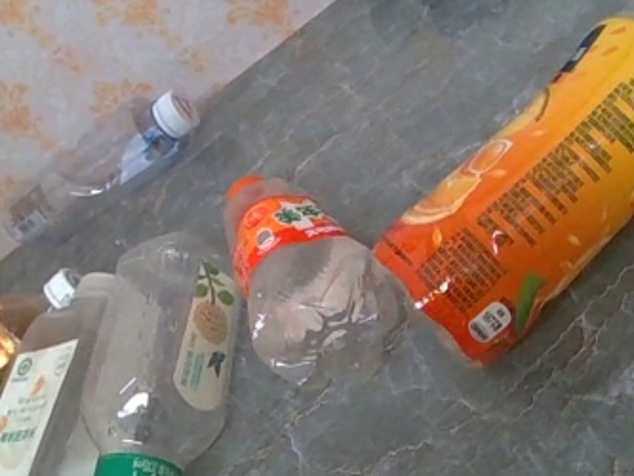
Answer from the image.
Query: depth of point [301, 221]
(Unit: centimeters) Use a full sentence.
Result: Point [301, 221] is at a depth of 33.9 cm.
Query: Give a pixel on an orange-labelled bottle, and its distance along the optical axis in centimeters.
Result: [574, 168], 25.4 cm
